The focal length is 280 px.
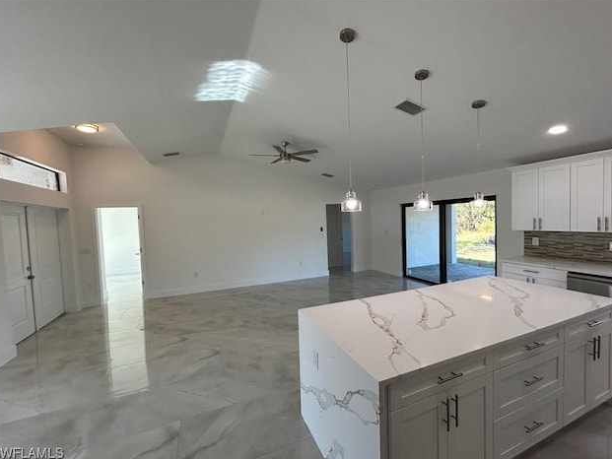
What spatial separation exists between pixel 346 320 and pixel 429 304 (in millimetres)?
772

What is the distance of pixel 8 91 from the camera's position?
7.37 ft

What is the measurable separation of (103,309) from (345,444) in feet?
18.1

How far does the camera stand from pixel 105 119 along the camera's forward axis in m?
3.14

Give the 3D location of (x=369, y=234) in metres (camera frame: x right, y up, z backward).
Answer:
(1.85, -0.16, -8.20)

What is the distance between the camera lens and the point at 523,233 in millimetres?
4584

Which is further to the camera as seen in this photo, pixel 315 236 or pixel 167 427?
pixel 315 236

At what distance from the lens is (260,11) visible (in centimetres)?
206

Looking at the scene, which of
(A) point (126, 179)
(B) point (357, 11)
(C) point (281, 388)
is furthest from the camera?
(A) point (126, 179)

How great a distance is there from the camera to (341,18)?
2.03m

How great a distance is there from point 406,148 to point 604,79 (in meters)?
2.20

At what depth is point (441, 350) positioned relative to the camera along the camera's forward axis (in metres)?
1.48

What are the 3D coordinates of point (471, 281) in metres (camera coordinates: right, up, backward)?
(1.77, -0.55, -2.99)

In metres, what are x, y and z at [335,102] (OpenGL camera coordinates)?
(0.35, 1.49, -3.28)

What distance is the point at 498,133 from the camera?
11.3 ft

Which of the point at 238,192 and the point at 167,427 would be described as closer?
the point at 167,427

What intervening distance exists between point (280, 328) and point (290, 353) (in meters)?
0.78

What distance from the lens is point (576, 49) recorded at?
2045 millimetres

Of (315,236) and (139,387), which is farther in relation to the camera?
(315,236)

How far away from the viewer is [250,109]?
3790 millimetres

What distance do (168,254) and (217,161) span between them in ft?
7.69

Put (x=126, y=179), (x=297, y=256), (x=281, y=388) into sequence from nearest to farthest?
(x=281, y=388), (x=126, y=179), (x=297, y=256)

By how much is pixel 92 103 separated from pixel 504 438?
4255mm
